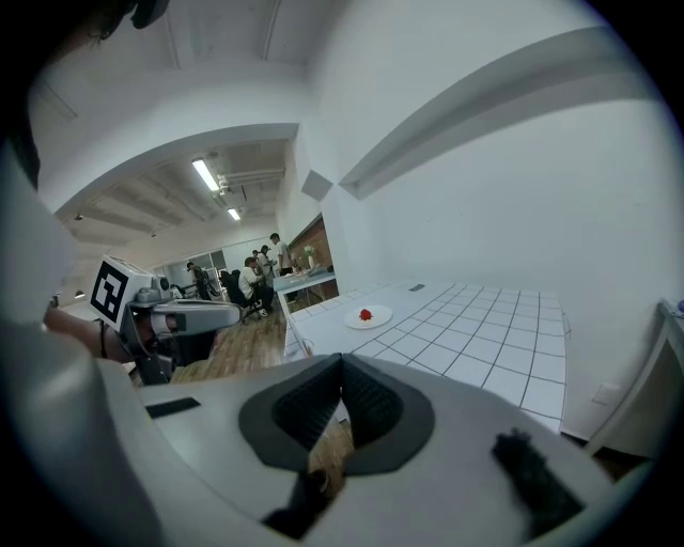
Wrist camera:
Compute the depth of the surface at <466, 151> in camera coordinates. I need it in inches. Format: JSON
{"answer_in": 18.4}
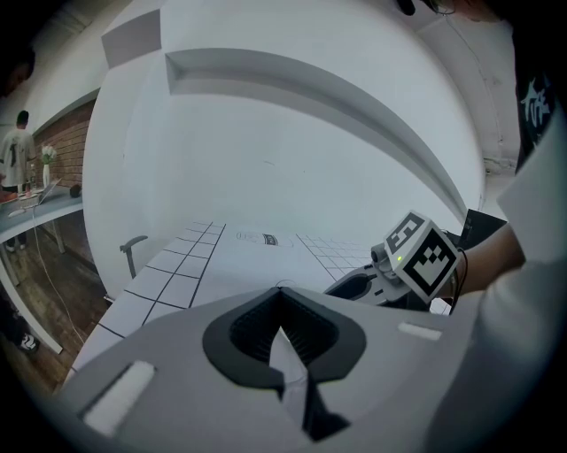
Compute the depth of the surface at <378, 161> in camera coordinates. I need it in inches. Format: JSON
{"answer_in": 26.2}
